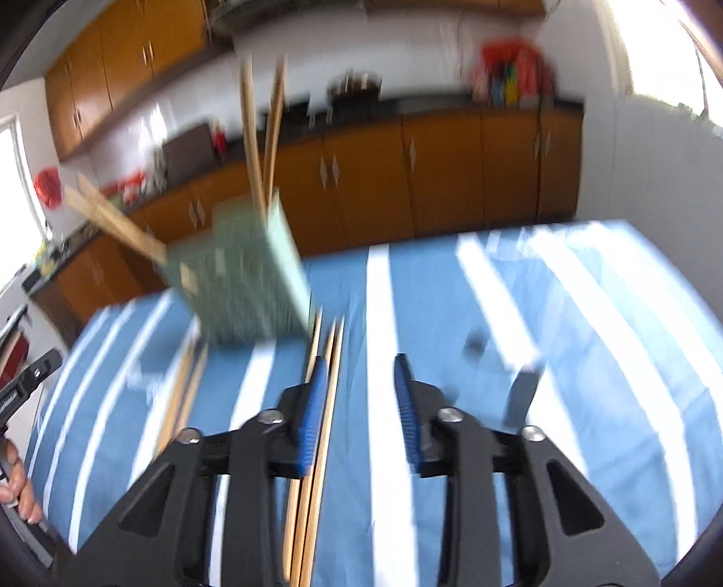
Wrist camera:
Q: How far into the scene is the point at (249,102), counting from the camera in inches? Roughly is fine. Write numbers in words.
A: five inches
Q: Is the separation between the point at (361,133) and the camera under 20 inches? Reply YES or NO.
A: NO
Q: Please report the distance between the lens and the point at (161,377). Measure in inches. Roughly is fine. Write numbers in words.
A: eleven inches
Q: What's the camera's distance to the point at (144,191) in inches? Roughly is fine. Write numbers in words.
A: sixty inches
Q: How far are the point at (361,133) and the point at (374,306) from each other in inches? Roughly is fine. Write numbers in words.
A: forty-four inches
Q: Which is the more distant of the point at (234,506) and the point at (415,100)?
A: the point at (415,100)
